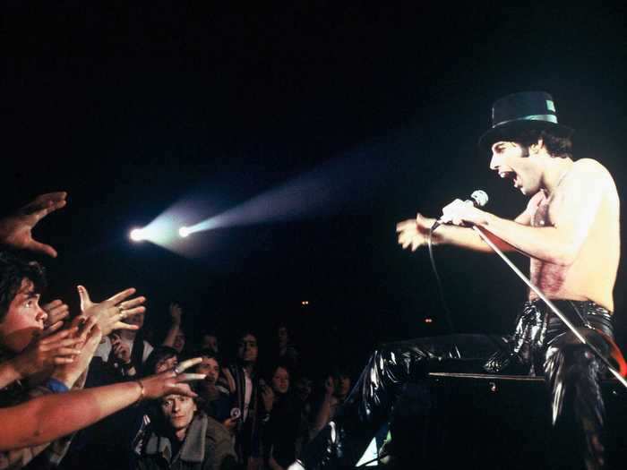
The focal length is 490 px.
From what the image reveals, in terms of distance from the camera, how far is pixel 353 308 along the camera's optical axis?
864 centimetres

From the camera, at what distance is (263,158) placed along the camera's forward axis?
276 inches

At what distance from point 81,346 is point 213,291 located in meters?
5.11

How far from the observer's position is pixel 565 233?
2.35 m

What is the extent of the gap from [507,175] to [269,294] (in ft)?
18.9

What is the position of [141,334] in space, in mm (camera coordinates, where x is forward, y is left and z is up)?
(4367, 1530, -882)

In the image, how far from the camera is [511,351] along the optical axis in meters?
2.54

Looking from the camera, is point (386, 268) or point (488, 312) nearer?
point (488, 312)

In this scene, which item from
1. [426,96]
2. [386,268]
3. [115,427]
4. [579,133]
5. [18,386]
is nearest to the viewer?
[18,386]

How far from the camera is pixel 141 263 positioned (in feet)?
21.8

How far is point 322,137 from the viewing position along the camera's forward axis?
659cm

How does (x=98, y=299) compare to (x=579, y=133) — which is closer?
(x=579, y=133)

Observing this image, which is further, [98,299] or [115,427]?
[98,299]

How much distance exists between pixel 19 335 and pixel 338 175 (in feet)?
16.7

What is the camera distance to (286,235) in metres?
8.16

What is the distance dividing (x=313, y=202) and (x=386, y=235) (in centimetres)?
126

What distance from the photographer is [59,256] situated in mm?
5316

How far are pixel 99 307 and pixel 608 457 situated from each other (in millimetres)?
2566

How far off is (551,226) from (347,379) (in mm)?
3251

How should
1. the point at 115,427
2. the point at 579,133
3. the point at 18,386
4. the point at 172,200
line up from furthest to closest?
the point at 172,200 > the point at 579,133 > the point at 115,427 > the point at 18,386

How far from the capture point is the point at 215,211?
7.59 meters

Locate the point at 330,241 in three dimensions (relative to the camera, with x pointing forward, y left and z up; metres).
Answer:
(8.16, -0.29, -0.10)

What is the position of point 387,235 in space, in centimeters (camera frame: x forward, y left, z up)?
(779, -117, -1)
